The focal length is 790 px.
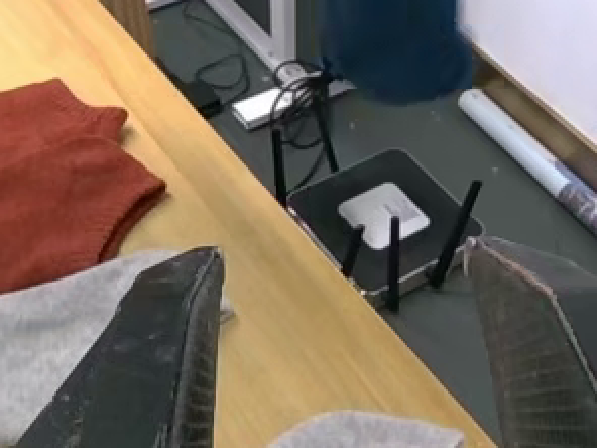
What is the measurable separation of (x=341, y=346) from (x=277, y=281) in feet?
0.16

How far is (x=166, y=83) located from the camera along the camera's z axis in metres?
0.51

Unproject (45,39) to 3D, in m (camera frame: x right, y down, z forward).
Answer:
(-0.175, -0.128, 0.536)

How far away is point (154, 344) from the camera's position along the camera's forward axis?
0.07 m

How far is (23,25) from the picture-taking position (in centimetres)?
54.7

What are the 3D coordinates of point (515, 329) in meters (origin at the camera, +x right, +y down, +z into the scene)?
(0.024, 0.012, 0.089)

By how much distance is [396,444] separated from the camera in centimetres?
33.6

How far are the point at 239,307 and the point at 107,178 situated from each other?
0.371ft

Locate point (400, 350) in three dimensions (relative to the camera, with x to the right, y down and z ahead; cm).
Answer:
(4.8, 5.9, 37.5)

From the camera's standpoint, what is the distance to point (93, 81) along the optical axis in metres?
0.50

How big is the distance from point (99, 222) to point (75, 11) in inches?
8.38

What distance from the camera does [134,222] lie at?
1.405 ft

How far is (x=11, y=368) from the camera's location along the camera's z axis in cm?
36.7

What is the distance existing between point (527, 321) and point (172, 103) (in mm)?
429

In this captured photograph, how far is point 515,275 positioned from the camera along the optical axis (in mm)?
88

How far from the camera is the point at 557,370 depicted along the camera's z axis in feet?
0.25

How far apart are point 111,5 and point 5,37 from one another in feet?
0.38
